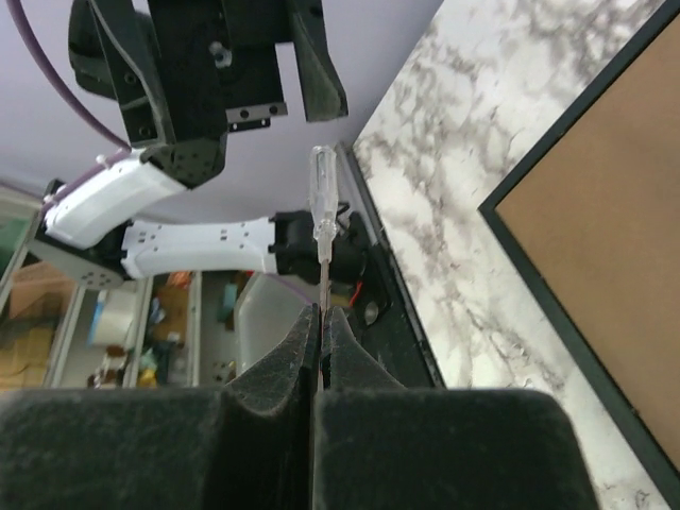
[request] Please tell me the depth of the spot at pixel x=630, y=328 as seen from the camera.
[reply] 11.6 inches from the camera.
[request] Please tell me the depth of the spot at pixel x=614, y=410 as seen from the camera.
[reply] 11.4 inches from the camera.
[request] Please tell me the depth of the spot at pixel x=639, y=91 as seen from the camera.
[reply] 12.9 inches from the camera.
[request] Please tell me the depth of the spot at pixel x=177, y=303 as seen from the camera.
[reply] 101.4 inches from the camera.
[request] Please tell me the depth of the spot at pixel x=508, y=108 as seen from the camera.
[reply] 17.9 inches from the camera.
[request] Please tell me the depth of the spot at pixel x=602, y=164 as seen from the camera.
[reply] 13.3 inches from the camera.
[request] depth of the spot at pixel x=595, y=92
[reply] 14.0 inches.
